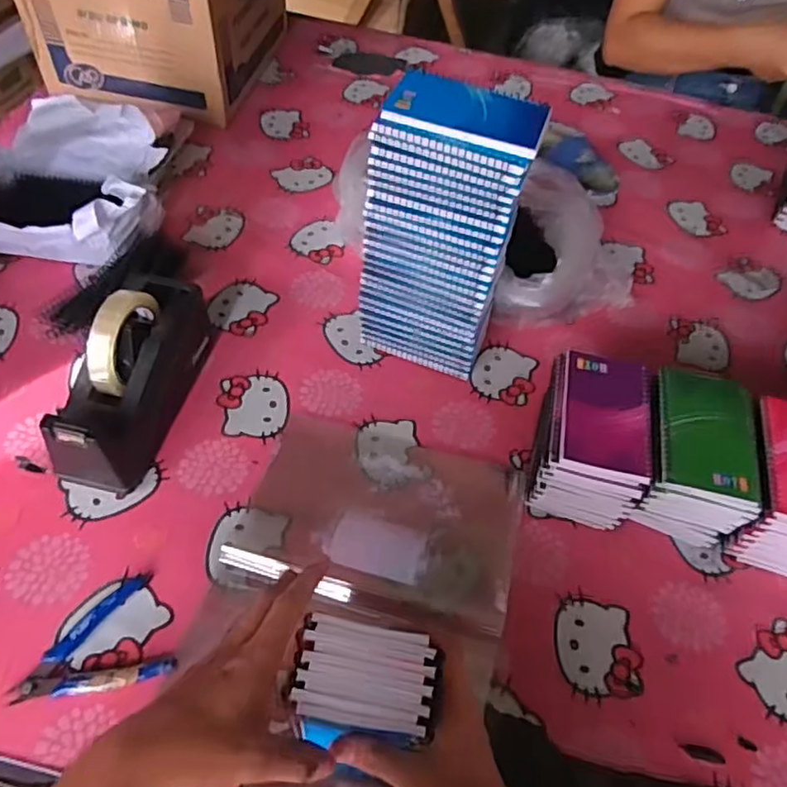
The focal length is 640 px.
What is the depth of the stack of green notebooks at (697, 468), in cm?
62.3
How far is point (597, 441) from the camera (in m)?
0.58
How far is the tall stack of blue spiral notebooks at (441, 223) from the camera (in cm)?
65.6
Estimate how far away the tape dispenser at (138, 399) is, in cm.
62.0
